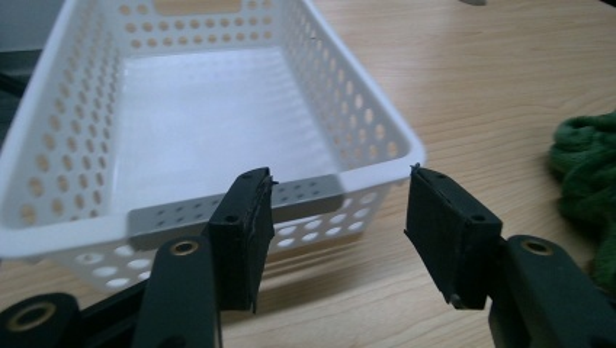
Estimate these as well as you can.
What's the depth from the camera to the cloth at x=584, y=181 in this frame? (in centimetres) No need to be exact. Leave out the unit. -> 21
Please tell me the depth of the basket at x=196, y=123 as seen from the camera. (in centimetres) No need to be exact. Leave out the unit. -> 25
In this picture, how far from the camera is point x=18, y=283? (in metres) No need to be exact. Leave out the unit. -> 0.17
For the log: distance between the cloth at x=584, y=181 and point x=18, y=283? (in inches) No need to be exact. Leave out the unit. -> 14
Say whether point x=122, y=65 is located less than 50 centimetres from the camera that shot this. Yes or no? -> Yes.
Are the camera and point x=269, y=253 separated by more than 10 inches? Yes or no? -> No.
